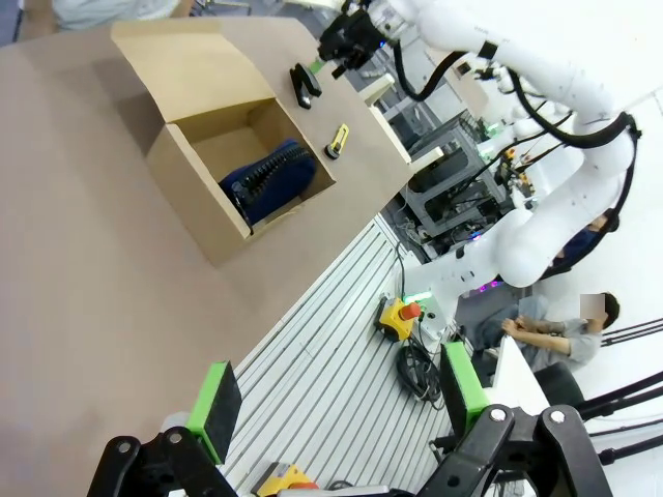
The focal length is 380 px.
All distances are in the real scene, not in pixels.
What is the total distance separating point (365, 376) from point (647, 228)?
125.59 inches

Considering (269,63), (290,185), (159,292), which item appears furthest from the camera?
(269,63)

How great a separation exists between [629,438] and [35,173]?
271.9 centimetres

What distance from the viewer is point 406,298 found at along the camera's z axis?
978mm

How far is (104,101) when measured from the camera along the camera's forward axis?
45.1 cm

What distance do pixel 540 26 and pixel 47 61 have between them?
410.4 cm

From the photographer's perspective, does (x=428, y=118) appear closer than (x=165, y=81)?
No

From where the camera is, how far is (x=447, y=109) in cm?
361.2

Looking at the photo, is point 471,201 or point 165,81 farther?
point 471,201

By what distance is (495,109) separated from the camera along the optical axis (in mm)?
3121

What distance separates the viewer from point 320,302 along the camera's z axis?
0.80 meters

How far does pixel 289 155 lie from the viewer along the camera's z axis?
53.0cm

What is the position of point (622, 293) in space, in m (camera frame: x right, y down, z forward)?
(2.350, 0.319, 2.390)

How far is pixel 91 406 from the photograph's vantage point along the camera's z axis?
1.031 ft

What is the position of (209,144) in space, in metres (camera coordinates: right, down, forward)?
(-0.197, -0.178, 0.571)

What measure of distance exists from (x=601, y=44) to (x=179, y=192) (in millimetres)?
4178

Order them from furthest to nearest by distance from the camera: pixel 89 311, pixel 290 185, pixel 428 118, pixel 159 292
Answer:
1. pixel 428 118
2. pixel 290 185
3. pixel 159 292
4. pixel 89 311

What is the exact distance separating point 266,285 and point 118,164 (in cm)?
27.6

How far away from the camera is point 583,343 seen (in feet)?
6.97

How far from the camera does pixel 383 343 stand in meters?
0.89

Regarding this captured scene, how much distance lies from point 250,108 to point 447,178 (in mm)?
2071

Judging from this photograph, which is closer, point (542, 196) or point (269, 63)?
point (269, 63)

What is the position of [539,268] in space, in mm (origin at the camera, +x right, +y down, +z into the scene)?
(466, 33, 756)
